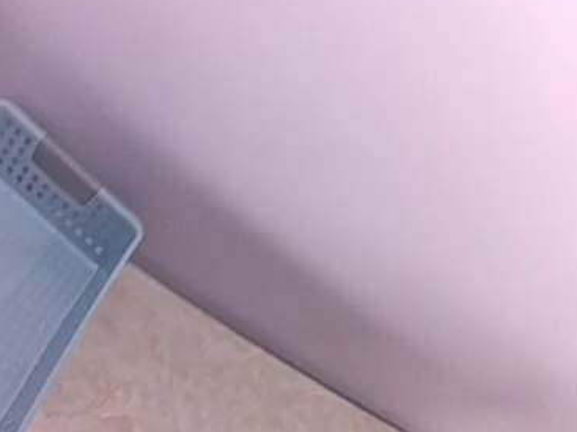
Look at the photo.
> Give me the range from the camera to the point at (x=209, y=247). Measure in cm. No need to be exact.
Roughly 62 cm.
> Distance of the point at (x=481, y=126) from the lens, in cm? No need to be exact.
The point at (x=481, y=126) sits about 49 cm away.
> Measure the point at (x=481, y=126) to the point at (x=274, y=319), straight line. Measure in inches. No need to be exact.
That's roughly 14 in.
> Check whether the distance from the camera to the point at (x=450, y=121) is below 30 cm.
nope
